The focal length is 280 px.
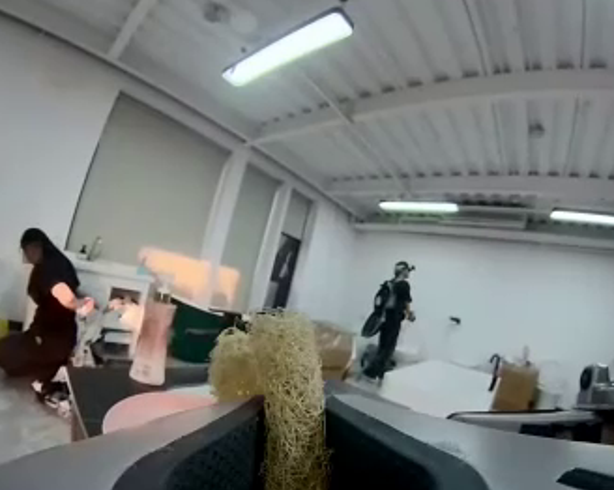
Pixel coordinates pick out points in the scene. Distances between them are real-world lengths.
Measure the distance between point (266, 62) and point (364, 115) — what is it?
1.079m

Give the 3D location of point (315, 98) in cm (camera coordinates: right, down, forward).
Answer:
(9.9, -154.4, 280.9)

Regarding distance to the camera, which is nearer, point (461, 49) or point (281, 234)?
point (461, 49)

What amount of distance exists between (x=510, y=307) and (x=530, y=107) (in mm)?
3187

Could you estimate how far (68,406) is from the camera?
111.6 cm

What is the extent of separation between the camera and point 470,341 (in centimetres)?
420.9

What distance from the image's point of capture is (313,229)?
4.947 meters

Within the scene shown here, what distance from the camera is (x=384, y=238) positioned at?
551.1 centimetres

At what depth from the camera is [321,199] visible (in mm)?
5025

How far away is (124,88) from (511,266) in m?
5.855

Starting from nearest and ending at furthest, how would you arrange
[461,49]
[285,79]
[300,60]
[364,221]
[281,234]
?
[461,49] < [300,60] < [285,79] < [281,234] < [364,221]

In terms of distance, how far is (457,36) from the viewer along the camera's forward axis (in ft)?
5.461

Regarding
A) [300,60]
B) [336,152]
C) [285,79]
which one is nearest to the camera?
[300,60]

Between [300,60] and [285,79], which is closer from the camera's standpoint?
[300,60]

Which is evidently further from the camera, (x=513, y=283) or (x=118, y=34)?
(x=513, y=283)

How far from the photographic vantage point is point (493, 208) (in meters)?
3.883

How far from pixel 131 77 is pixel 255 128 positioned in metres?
1.629

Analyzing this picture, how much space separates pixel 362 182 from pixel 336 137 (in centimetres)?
118.0

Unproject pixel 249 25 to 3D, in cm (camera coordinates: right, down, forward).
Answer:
(-37.0, -151.4, 165.6)

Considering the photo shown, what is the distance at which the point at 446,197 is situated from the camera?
14.228 feet

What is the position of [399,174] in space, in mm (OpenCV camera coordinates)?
(1356, -1031, 4030)

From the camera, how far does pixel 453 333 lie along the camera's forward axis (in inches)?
173.62

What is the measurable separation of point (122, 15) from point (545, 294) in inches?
246.51
